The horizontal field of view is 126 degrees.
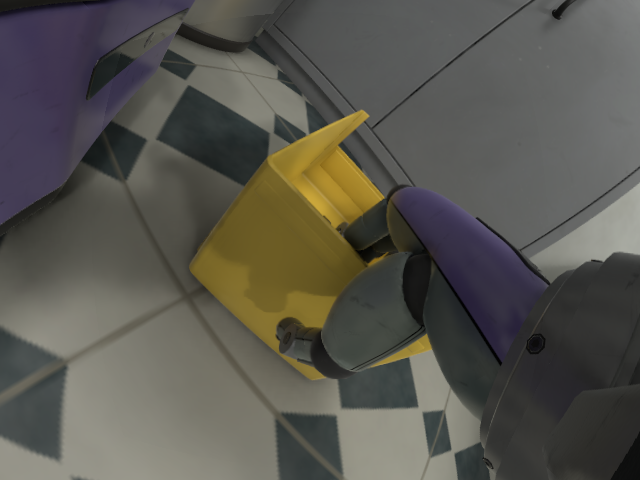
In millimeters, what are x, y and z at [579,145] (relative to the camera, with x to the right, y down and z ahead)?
(444, -162, 337)

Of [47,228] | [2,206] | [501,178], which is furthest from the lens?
[501,178]

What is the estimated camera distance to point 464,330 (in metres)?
0.058

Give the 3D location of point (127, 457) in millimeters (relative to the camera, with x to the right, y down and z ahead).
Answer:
(-113, 128, 110)

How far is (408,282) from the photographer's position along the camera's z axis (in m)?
0.080

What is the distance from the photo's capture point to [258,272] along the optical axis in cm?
17.8

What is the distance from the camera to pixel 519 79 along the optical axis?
35.7cm

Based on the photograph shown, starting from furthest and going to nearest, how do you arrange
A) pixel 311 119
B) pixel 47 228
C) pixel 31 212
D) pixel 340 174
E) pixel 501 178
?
pixel 311 119 > pixel 501 178 > pixel 340 174 > pixel 47 228 > pixel 31 212

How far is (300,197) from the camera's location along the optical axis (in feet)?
0.454

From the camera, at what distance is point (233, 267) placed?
0.184m

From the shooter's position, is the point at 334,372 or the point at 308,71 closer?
the point at 334,372

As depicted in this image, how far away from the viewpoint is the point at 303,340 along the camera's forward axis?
123 millimetres

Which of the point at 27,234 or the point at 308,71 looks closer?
the point at 27,234

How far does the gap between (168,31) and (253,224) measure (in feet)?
0.540

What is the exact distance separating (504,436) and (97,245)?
0.765 feet

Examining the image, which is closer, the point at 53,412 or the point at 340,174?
the point at 53,412

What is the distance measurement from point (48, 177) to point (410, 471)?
1.316ft

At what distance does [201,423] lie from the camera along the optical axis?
6.09 inches

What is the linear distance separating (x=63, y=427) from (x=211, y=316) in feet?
0.449

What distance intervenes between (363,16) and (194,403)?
635mm

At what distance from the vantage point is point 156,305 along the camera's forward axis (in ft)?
0.584

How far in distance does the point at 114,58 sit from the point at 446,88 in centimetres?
49.5

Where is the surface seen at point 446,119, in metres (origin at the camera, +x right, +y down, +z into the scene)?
(0.223, -0.212, 0.448)
